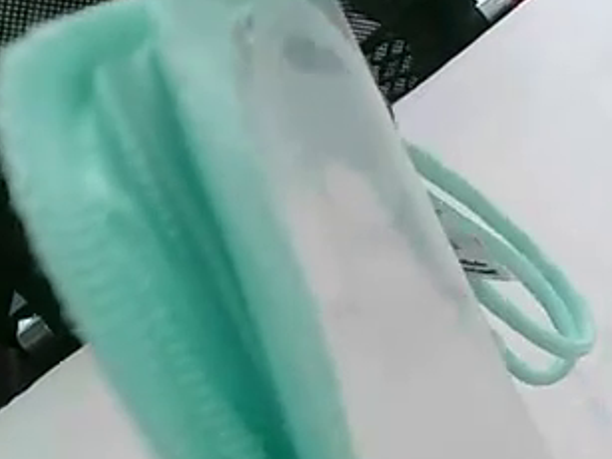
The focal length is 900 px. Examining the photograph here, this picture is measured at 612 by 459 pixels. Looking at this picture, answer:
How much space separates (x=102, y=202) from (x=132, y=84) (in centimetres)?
1.6

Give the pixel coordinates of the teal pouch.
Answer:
[252, 250]

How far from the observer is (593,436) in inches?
10.71

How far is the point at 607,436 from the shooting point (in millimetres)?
269

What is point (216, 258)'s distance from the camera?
0.128 metres

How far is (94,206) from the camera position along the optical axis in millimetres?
118

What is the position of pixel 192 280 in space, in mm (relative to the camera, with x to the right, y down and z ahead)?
(-15, 7, 125)

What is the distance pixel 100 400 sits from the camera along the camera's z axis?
439 millimetres

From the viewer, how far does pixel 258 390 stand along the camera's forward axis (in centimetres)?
12.9

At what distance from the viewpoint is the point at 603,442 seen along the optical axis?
0.269m

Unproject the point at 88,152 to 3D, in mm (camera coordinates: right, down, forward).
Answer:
(-27, -9, 121)

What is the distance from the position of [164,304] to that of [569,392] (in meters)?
0.205

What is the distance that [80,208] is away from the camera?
118 mm

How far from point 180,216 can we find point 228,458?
3.4 cm
